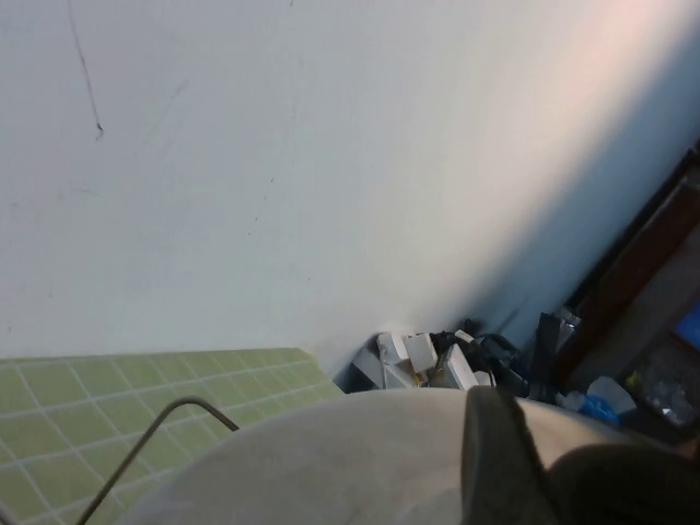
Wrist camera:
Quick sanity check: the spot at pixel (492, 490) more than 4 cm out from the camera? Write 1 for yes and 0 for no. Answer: 1
